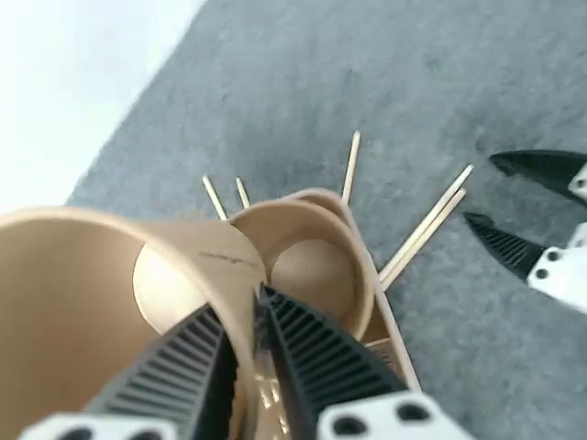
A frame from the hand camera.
lens-to-surface at [337, 402] distance (cm) = 8.3
Euclidean distance the surface at [217, 50] to the surface at [341, 423] (cm) = 40.8
the surface at [406, 242] distance to camera (cm) = 31.6
distant one of the surface at [379, 404], the surface at [473, 379] = surface at [473, 379]
the surface at [341, 423] distance from lens (cm) = 7.4
shallower of the surface at [374, 160] and the surface at [217, 50] = surface at [374, 160]
